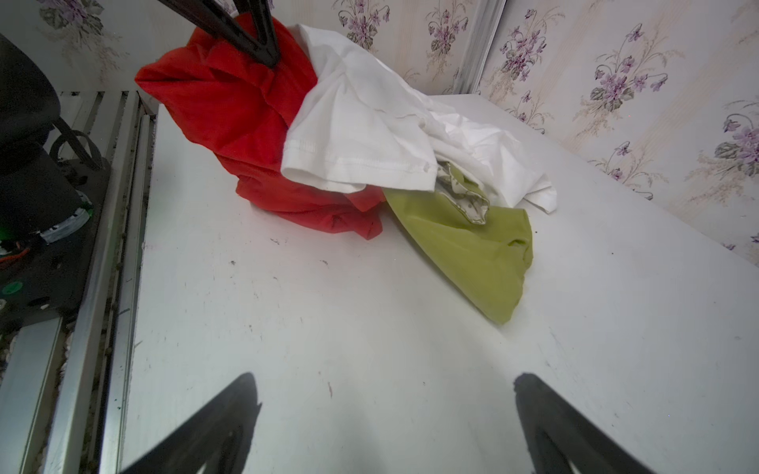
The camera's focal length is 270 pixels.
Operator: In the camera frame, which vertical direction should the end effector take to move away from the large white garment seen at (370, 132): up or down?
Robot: down
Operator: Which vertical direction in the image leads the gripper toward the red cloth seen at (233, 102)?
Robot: up
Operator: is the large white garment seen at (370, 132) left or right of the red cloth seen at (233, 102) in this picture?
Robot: right
